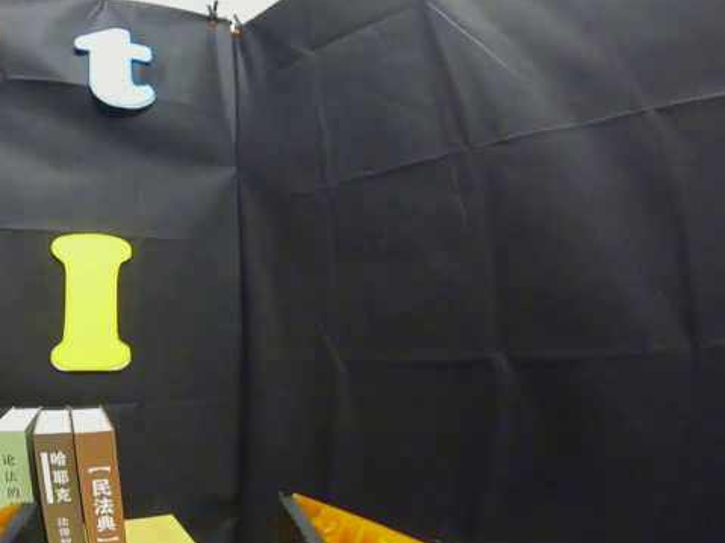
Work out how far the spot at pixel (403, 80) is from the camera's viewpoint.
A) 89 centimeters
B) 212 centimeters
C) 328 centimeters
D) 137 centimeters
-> A
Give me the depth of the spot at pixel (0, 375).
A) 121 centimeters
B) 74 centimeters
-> B
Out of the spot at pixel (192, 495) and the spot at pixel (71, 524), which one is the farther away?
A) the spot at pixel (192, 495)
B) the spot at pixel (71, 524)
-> A
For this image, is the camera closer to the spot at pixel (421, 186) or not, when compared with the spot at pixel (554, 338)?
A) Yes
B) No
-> B
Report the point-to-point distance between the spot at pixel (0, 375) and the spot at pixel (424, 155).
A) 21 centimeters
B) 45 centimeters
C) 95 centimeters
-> C
